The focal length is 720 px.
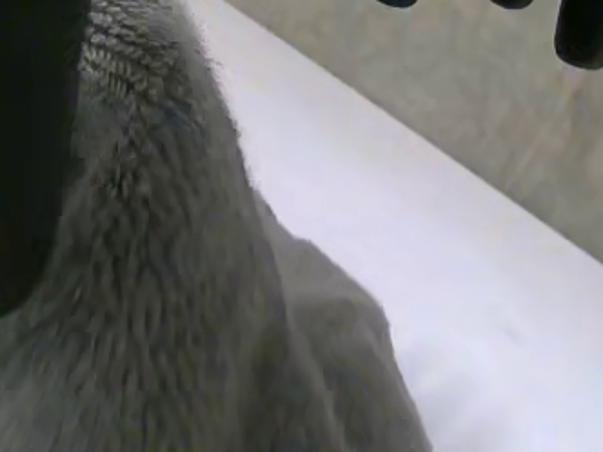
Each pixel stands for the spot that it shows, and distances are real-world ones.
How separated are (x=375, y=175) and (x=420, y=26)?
21.9 centimetres

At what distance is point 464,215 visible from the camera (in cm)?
59.1

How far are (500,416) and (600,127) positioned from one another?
36.5 centimetres

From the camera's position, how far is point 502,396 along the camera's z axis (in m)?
0.382

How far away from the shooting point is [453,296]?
0.454 m

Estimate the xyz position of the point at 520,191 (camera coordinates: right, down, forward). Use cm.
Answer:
(21.4, -3.4, 68.3)

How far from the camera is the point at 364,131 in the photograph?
672 millimetres

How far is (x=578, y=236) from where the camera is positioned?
25.78 inches

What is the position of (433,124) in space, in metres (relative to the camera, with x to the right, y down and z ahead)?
(0.136, -0.104, 0.728)

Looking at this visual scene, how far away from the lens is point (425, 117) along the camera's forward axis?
0.733 metres

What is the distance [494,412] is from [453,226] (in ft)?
0.713

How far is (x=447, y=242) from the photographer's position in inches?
20.74

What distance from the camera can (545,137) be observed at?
661 millimetres

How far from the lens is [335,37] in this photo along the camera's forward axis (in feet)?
2.575

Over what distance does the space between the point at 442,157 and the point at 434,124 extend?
0.138ft

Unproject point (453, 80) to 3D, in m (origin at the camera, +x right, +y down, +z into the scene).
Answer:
(0.153, -0.146, 0.710)

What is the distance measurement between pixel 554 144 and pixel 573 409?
1.073 ft
